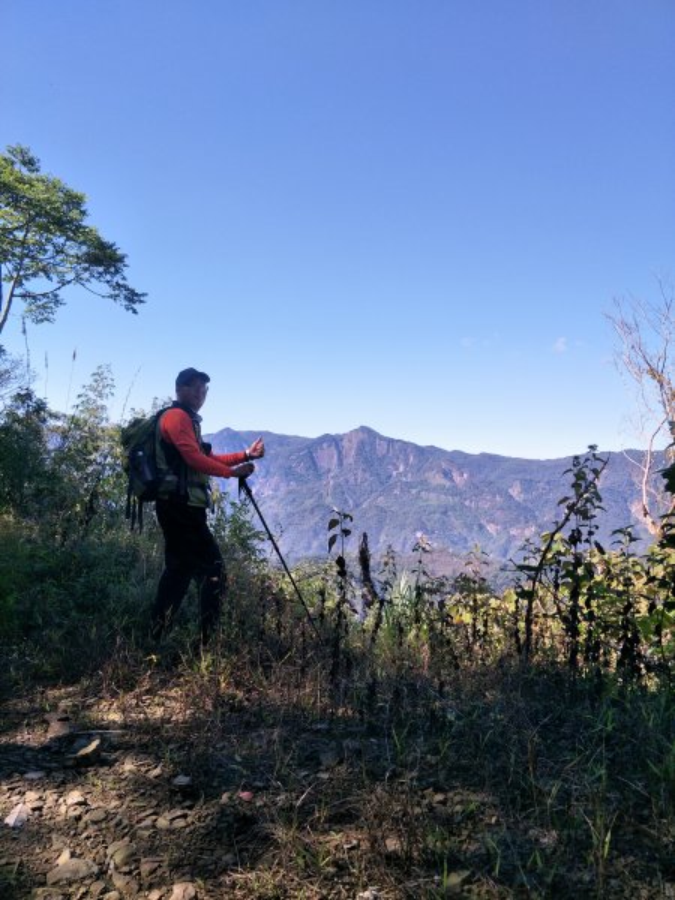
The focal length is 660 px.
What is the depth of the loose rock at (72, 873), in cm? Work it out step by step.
Edge pixels: (46, 877), (97, 866)
Physical size ≈ 19.0 cm
Apparent size = √((97 − 46)² + (877 − 866)²) = 52 px
Depth = focal length × physical size / apparent size = 660 × 19.0 / 52 = 241.2 cm
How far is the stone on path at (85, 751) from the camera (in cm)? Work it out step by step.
Edge pixels: (73, 760), (101, 739)
Physical size ≈ 16.9 cm
Apparent size = √((101 − 73)² + (760 − 739)²) = 35 px
Depth = focal length × physical size / apparent size = 660 × 16.9 / 35 = 318.7 cm
